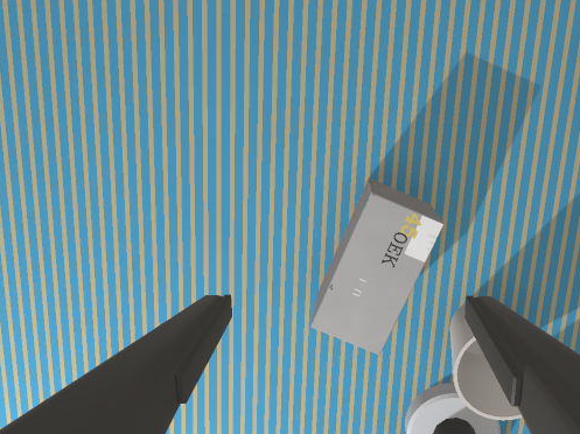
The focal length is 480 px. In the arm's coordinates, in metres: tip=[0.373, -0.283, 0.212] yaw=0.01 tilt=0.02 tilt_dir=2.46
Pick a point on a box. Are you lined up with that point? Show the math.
Box: at (376, 266)
Where the gripper would land: (354, 163)
Offset right in the picture ≈ 0.017 m
Offset up in the picture ≈ -0.070 m
Picture right, in the arm's axes = (cos(yaw), sin(yaw)) = (cos(0.01), sin(0.01)) = (1.000, 0.010)
Picture up, in the arm's axes = (-sin(yaw), cos(yaw)) = (-0.010, 1.000)
Move = offset right × picture right + offset up × picture up = 0.017 × (1.000, 0.010) + (-0.070) × (-0.010, 1.000) = (0.018, -0.070) m
Goal = tip + move = (0.373, -0.283) + (0.018, -0.070) = (0.391, -0.353) m
Distance to move = √(0.018² + (-0.070)²) = 0.072 m
Lined up (within 0.02 m)? 0.072 ≥ 0.02, so no
